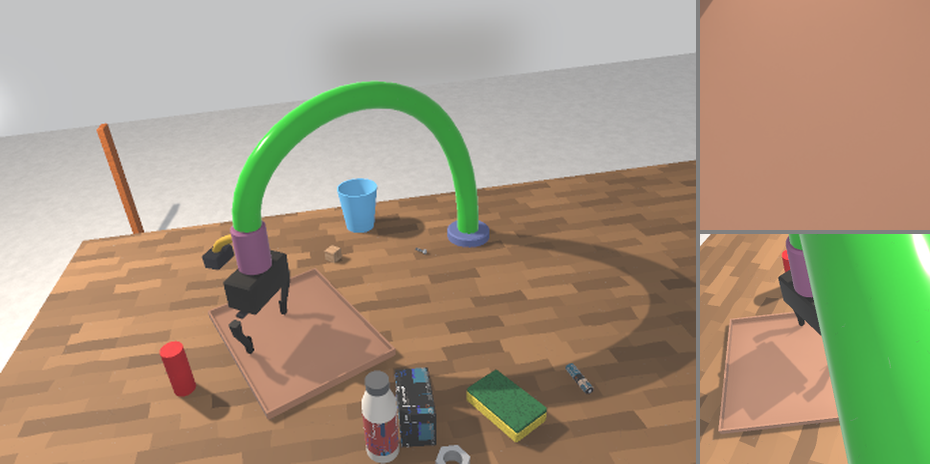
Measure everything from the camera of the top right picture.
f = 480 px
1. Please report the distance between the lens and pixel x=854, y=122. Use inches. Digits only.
5.9
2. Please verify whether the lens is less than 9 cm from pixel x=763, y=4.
no
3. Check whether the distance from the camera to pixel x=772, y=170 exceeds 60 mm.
yes
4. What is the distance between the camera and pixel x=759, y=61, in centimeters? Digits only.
14.4
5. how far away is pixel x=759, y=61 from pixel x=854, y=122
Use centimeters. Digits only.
3.4
